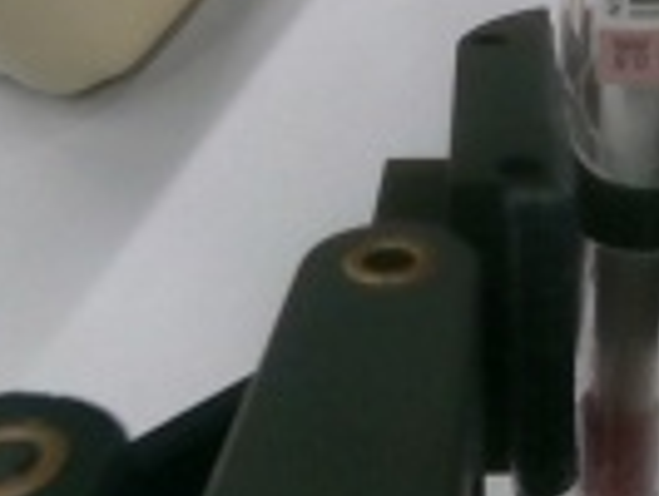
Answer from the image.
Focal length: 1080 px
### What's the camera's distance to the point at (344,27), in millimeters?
253 millimeters

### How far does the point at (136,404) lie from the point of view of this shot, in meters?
0.220 meters

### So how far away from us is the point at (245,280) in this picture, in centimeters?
22.5 centimeters

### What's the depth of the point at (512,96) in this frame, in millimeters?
94 millimeters

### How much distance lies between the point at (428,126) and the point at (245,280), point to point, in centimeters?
4.9 centimeters

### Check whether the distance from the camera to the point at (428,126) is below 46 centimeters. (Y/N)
Y

